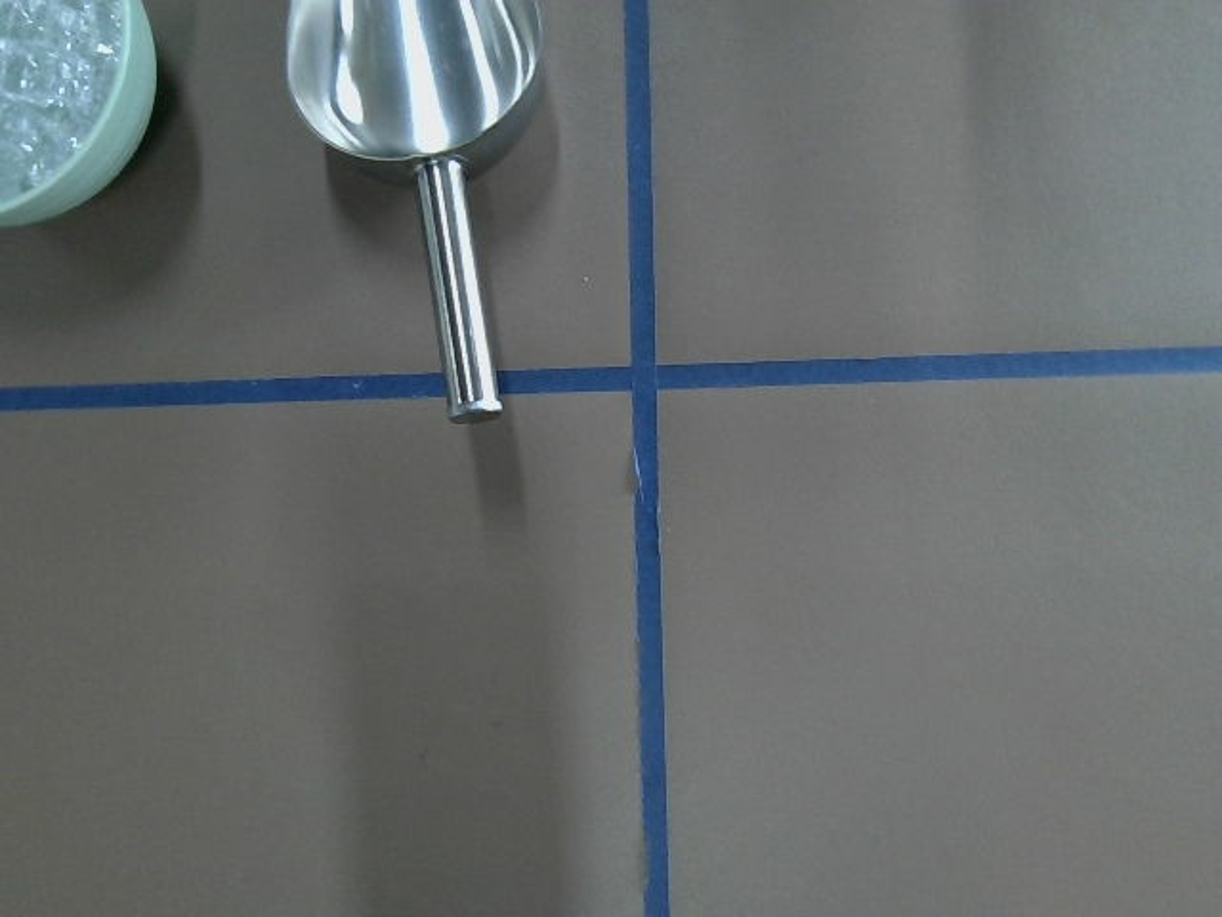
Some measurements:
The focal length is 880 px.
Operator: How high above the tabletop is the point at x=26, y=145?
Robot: approx. 3.6cm
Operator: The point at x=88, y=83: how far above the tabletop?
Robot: approx. 3.7cm
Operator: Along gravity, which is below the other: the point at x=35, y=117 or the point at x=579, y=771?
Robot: the point at x=579, y=771
